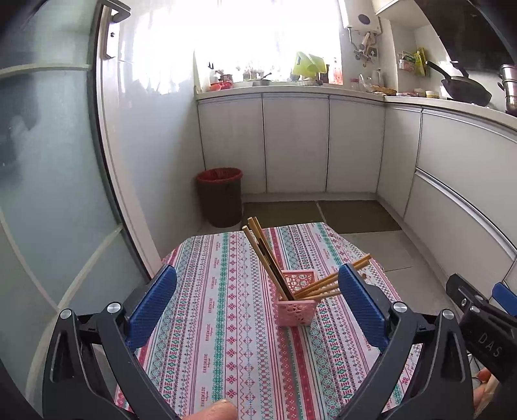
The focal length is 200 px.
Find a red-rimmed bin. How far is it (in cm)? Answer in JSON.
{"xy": [220, 197], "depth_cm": 105.5}
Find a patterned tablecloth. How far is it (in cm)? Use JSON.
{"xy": [226, 323], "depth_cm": 36.0}
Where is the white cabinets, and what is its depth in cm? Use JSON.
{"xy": [296, 142], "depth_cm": 114.7}
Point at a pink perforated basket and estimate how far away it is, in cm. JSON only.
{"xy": [296, 310], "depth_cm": 31.3}
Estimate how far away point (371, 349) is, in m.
0.267
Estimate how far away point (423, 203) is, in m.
0.738
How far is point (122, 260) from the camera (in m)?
0.373
